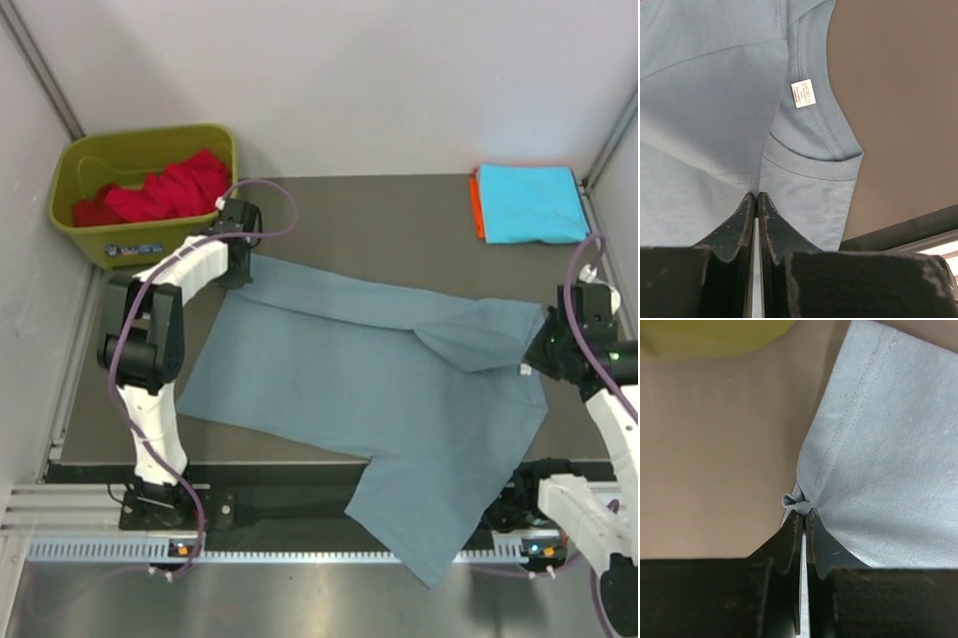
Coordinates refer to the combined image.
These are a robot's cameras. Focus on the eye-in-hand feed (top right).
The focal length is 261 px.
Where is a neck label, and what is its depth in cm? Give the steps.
Position in the image: (803, 93)
Opposite edges: (800, 81), (806, 106)
Span in pixels = sqrt((806 - 800)**2 + (106 - 81)**2) = 26 px
True span ~ 2.6 cm
Distance from the camera = focal length * true span / span in pixels = 261 * 2.6 / 26 = 26.1 cm
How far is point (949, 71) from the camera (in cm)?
24.1
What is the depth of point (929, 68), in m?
0.243
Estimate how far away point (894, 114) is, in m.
0.259
